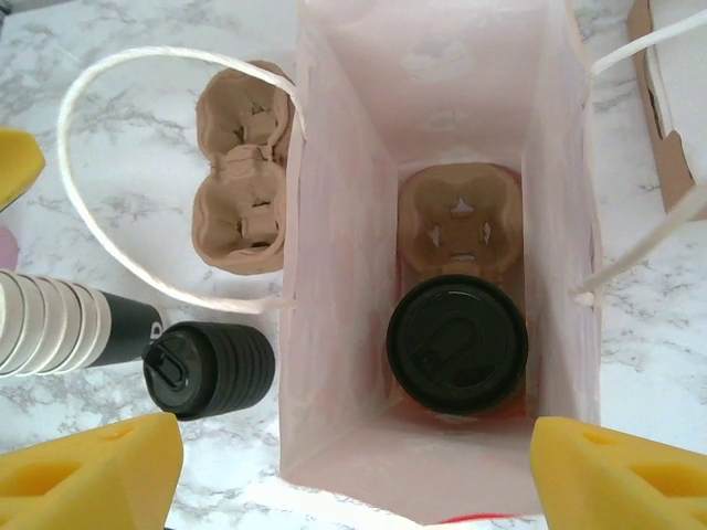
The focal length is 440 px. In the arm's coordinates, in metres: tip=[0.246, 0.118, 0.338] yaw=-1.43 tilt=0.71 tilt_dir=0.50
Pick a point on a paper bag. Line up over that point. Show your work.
Paper bag: at (337, 332)
Going straight down, the gripper lands at: (444, 394)
Offset right in the image ≈ -0.051 m
Offset up in the image ≈ 0.033 m
Image right, in the arm's axes = (cos(yaw), sin(yaw)) = (cos(-1.43), sin(-1.43)) = (0.140, -0.990)
Image up, in the arm's axes = (-sin(yaw), cos(yaw)) = (0.990, 0.140)
Move = offset right * image right + offset up * image up = -0.051 * (0.140, -0.990) + 0.033 * (0.990, 0.140) = (0.026, 0.055) m
Goal = tip + move = (0.246, 0.118) + (0.026, 0.055) = (0.272, 0.173) m
Distance to move = sqrt(0.026^2 + 0.055^2) = 0.061 m
Lined up before moving (within 0.02 m)? 0.061 >= 0.02, so no
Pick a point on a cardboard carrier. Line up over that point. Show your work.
Cardboard carrier: at (458, 215)
Going straight down, the gripper lands at: (444, 394)
Offset right in the image ≈ 0.006 m
Offset up in the image ≈ 0.160 m
Image right, in the arm's axes = (cos(yaw), sin(yaw)) = (cos(-1.43), sin(-1.43)) = (0.140, -0.990)
Image up, in the arm's axes = (-sin(yaw), cos(yaw)) = (0.990, 0.140)
Move = offset right * image right + offset up * image up = 0.006 * (0.140, -0.990) + 0.160 * (0.990, 0.140) = (0.159, 0.016) m
Goal = tip + move = (0.246, 0.118) + (0.159, 0.016) = (0.405, 0.134) m
Distance to move = sqrt(0.159^2 + 0.016^2) = 0.160 m
Lined up before moving (within 0.02 m)? 0.160 >= 0.02, so no
